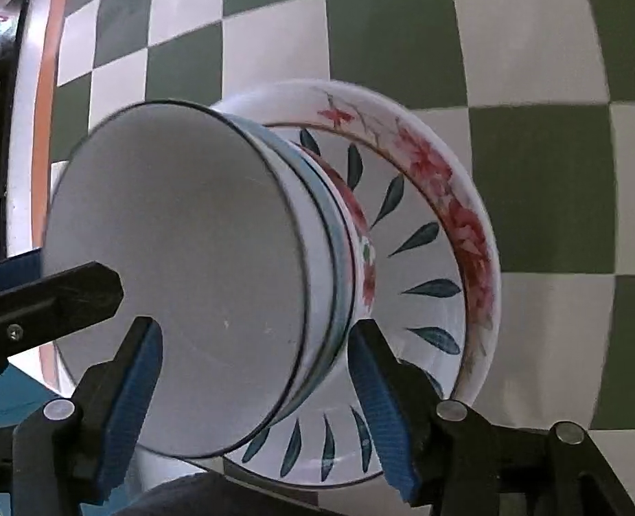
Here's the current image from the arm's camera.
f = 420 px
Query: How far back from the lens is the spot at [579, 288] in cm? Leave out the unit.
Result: 16.8
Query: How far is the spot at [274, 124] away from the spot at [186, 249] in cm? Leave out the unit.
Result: 8.1
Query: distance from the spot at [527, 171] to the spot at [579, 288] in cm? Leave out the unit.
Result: 5.8
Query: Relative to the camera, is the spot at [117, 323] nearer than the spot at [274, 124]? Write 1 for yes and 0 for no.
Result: 1
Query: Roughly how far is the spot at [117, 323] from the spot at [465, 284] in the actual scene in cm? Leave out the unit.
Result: 12.7
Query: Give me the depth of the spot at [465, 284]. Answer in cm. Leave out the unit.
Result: 15.2
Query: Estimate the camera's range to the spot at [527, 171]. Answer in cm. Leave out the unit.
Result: 17.4
